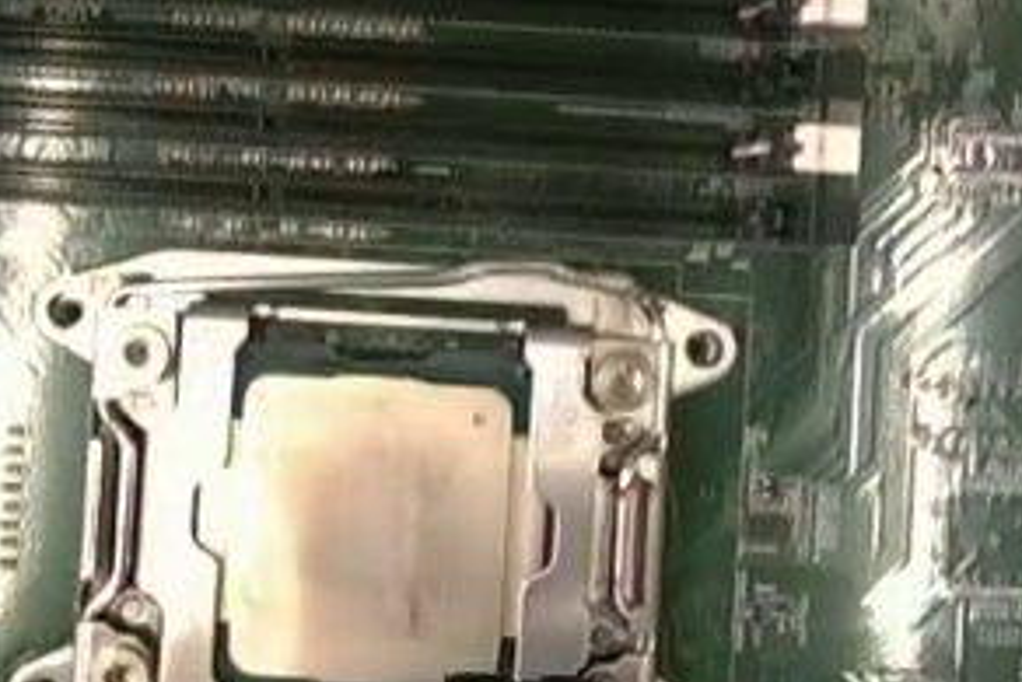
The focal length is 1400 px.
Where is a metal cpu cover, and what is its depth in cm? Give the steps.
Position in the image: (379, 477)
Opposite edges: (84, 505), (661, 537)
Span in the image = sqrt((661 - 84)^2 + (537 - 505)^2) = 578 px
Real span: about 8.3 cm
Depth = focal length * real span / span in the image = 1400 * 8.3 / 578 = 20.1 cm
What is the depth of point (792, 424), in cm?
20.5
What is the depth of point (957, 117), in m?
0.21
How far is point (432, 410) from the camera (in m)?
0.20
